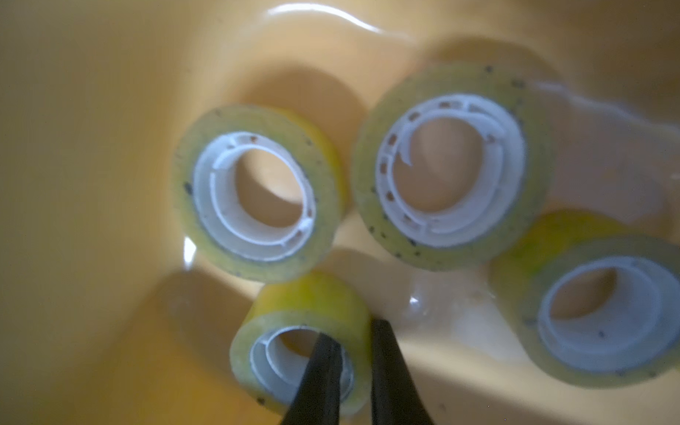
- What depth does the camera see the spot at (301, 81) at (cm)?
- 7.0 centimeters
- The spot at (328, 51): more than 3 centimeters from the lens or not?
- Yes
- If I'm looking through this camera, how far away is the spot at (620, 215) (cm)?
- 7.3 centimeters
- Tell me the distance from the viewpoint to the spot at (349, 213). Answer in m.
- 0.082 meters
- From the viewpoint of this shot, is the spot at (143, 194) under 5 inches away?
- Yes
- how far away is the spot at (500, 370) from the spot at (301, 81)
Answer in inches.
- 4.7 inches
